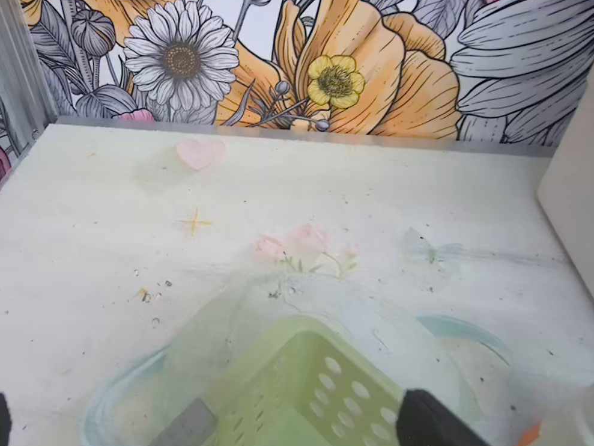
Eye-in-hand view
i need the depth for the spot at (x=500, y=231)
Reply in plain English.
The spot at (x=500, y=231) sits about 38.4 cm away.
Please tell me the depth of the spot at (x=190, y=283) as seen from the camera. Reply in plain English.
It's about 31.3 cm away.
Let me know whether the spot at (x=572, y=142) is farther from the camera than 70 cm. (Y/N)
N
